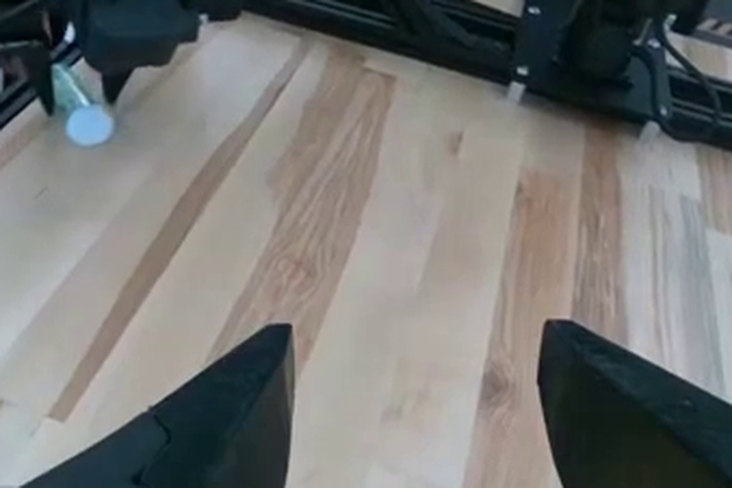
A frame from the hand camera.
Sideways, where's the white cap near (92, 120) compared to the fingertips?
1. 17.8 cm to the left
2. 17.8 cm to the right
1.
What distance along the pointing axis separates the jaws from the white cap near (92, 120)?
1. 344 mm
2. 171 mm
1.
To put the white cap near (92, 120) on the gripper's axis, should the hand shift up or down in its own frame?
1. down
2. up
1.
